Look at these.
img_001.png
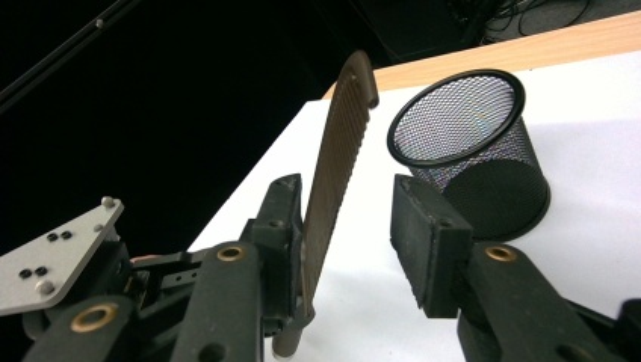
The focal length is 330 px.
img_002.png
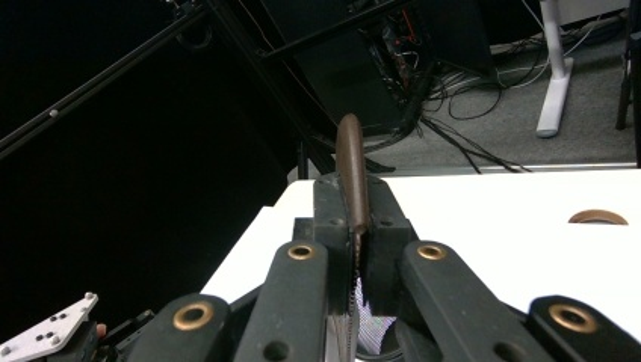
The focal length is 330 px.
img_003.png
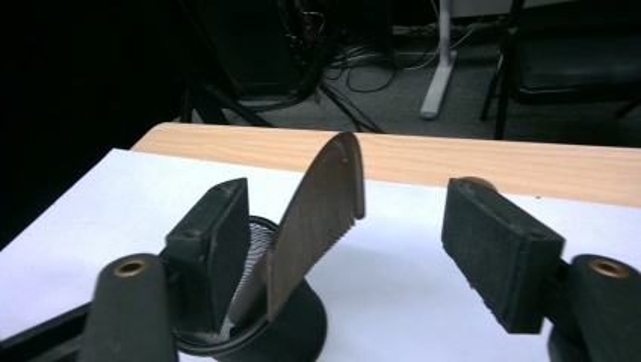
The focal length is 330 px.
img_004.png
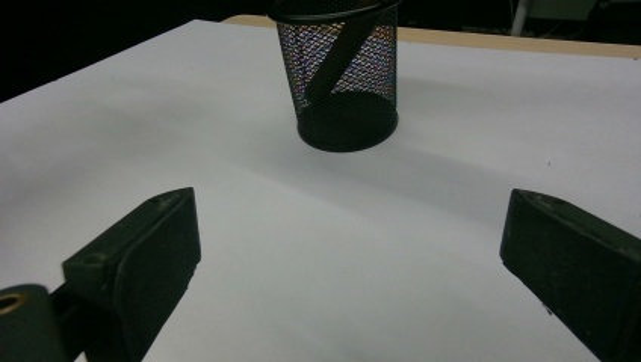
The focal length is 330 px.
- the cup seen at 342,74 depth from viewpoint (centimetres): 20.6
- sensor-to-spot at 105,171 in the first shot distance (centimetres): 105.4
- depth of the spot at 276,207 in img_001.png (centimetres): 8.4
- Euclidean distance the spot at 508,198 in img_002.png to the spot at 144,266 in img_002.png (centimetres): 121.2
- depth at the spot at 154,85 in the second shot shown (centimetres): 121.2
